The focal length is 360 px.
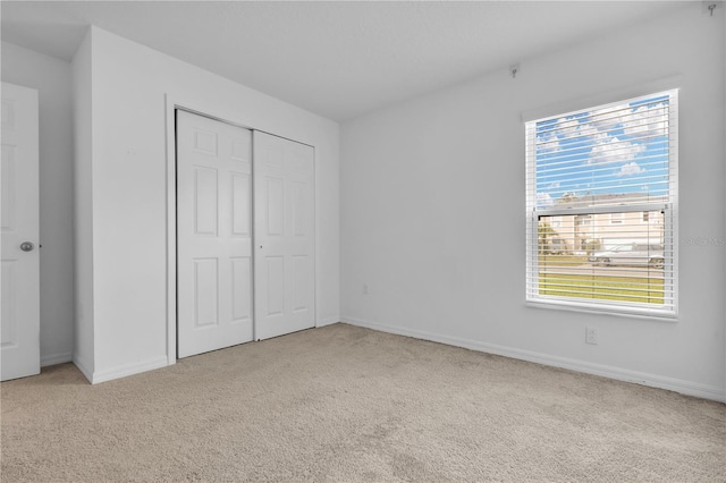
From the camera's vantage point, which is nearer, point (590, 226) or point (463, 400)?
point (463, 400)

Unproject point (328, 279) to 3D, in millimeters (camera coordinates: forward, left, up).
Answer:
(4328, 421, -462)

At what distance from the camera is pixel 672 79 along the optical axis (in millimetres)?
2332

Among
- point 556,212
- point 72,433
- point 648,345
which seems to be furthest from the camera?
point 556,212

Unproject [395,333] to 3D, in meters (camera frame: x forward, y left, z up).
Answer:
(3.86, -0.35, -1.00)

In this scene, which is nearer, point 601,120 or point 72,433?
point 72,433

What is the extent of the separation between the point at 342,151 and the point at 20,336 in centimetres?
340

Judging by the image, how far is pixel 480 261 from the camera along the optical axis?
10.7ft

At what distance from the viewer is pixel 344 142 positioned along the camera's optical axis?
4395 millimetres

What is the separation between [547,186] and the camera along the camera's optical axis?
2.94 metres

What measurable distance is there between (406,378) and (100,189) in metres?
2.58

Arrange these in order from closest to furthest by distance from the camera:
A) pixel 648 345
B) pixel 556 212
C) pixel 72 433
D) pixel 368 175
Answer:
pixel 72 433 → pixel 648 345 → pixel 556 212 → pixel 368 175

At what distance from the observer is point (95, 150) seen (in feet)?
8.28

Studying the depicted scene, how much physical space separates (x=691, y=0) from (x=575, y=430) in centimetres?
268

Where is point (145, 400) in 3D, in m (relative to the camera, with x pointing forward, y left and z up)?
(2.19, 1.33, -0.98)

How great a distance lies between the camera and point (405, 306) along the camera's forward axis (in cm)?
380

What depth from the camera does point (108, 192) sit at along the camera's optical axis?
2572 millimetres

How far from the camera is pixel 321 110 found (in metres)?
4.04

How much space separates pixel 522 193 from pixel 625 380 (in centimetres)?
156

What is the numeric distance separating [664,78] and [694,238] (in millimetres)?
1073

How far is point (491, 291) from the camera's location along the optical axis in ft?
10.4

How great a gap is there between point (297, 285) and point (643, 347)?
3.08 metres

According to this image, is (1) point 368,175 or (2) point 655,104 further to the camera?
(1) point 368,175
